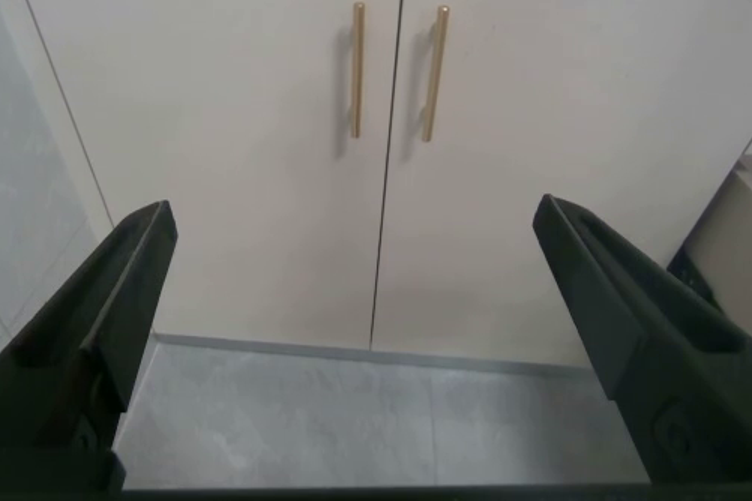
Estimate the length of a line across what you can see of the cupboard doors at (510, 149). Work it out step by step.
Real size ≈ 39.3 cm
Endpoints: (391, 139), (728, 170)
Apparent size = sqrt((728 - 391)^2 + (170 - 139)^2) = 338 px
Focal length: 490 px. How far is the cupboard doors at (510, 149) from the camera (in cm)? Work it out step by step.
Distance = focal length * real size / apparent size = 490 * 39.3 / 338 = 57.0 cm
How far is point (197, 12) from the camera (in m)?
0.495
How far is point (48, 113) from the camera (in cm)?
59.4
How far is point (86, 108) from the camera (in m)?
0.583
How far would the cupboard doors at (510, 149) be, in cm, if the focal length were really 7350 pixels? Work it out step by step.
Distance = focal length * real size / apparent size = 7350 * 39.3 / 338 = 854.6 cm
